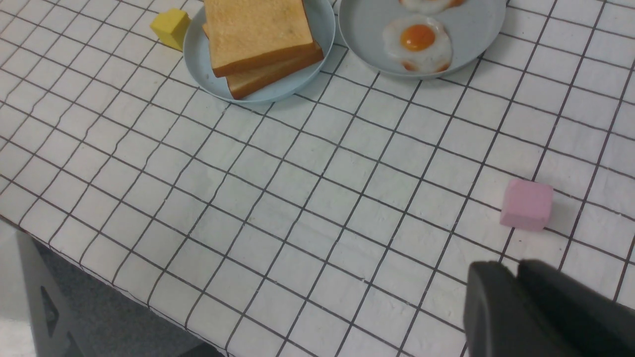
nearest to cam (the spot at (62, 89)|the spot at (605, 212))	the spot at (605, 212)
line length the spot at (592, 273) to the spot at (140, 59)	0.561 m
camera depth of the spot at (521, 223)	0.409 m
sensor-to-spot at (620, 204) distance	0.416 m
